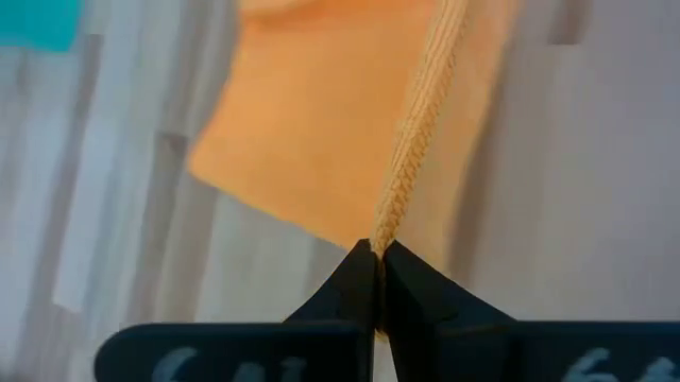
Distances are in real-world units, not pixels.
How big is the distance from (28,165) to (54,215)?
0.249ft

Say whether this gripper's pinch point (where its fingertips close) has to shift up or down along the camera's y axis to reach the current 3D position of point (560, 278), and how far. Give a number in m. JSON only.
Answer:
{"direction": "down", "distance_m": 0.028}

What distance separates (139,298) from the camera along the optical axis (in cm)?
30.9

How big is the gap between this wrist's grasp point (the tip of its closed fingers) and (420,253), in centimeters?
11.4

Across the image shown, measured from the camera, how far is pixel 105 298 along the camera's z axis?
32.6cm

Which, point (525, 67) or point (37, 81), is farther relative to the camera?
point (37, 81)

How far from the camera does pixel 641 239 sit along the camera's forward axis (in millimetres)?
176

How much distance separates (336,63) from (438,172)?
0.347 ft

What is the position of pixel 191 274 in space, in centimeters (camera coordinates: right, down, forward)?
(-12.7, 6.7, 28.7)

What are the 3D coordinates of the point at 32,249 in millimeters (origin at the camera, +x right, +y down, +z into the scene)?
(-340, 61, 372)

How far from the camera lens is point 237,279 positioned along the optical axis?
0.884ft

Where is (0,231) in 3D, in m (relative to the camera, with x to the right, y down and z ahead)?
(-0.398, 0.043, 0.396)

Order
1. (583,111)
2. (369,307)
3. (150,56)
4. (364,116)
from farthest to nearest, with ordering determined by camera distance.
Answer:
(150,56) → (364,116) → (583,111) → (369,307)

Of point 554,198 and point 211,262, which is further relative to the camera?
point 211,262

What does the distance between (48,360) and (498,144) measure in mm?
472

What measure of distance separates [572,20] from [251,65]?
21.6cm

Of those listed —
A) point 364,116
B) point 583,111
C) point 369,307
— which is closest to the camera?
point 369,307

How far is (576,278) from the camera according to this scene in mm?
186

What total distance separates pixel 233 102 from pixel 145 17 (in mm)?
142

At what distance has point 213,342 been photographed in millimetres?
35

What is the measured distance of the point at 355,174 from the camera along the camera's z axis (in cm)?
23.5

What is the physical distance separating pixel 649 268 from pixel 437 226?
108mm

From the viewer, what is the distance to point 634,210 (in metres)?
0.178

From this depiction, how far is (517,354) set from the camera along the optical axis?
0.035 meters

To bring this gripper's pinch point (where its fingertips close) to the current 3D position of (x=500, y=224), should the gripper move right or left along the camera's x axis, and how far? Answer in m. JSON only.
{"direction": "right", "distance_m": 0.083}

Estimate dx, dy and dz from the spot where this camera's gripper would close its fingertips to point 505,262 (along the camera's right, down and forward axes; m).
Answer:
(0.084, 0.021, 0.090)

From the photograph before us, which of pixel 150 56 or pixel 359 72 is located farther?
pixel 150 56
